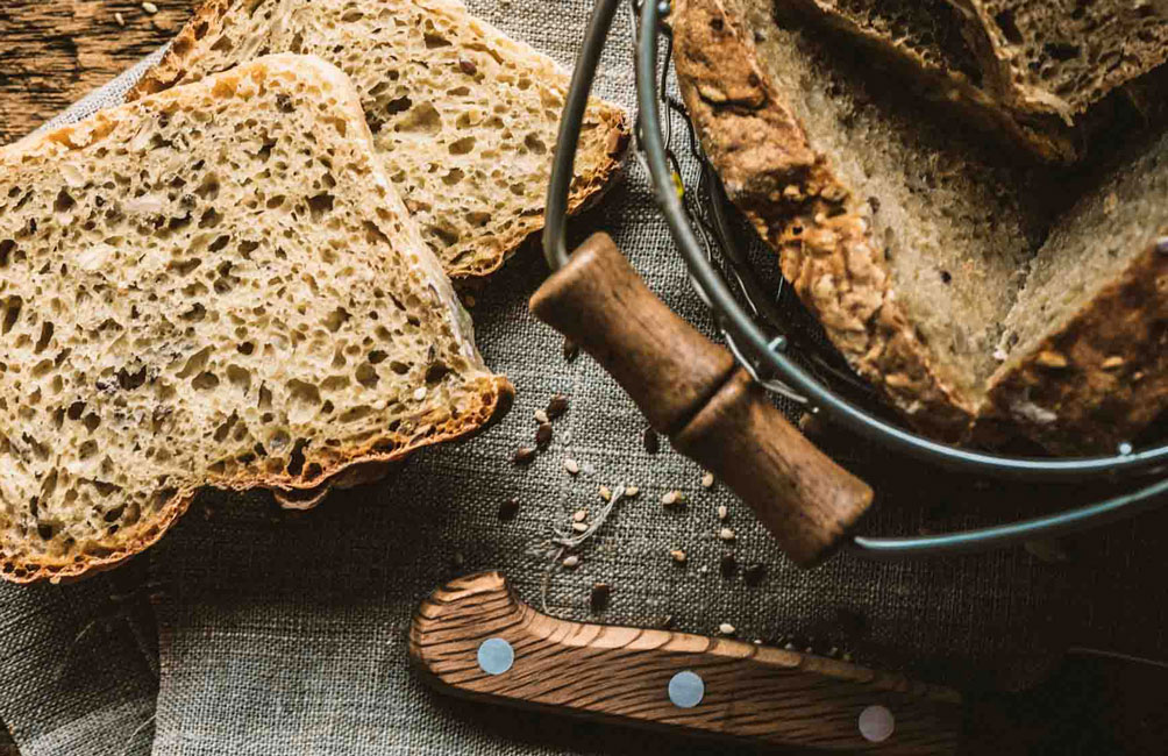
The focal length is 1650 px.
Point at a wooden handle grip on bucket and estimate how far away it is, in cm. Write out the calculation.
Pixel: (700, 400)
Endpoints: (561, 269), (841, 535)
Size in pixels = √((841 - 561)² + (535 - 269)²) = 386 px
True size ≈ 9.0 cm
Depth = focal length × true size / size in pixels = 1650 × 9.0 / 386 = 38.5 cm
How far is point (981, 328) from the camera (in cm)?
41.4
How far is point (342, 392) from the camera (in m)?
0.465
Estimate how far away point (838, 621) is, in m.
0.484
